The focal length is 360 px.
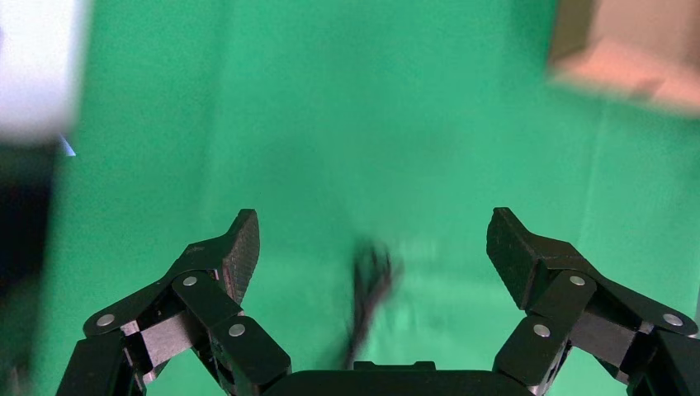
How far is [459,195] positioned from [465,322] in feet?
0.38

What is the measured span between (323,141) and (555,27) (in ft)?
0.75

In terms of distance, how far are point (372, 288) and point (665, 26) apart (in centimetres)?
35.9

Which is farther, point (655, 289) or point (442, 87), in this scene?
point (655, 289)

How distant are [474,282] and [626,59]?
219 mm

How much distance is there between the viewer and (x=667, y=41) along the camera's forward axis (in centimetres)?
33.0

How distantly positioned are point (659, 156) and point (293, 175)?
1.149 ft

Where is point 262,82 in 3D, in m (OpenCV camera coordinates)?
(-0.067, -0.090, 0.269)

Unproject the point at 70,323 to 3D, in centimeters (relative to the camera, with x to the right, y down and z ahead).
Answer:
(-20.4, 8.8, 25.8)

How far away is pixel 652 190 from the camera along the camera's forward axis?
1.136 ft

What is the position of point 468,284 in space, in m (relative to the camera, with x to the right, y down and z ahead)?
(0.102, 0.073, 0.318)

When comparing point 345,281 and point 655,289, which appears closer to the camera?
point 345,281

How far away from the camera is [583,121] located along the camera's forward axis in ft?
1.07

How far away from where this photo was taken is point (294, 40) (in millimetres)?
271

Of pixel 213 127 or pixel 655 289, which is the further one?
pixel 655 289

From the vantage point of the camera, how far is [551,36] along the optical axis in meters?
0.31

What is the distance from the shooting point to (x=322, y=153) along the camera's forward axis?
283 millimetres

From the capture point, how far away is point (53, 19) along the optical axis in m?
0.24

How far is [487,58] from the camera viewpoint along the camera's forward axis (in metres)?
0.30

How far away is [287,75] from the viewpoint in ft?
0.89

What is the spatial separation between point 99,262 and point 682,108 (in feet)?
1.71
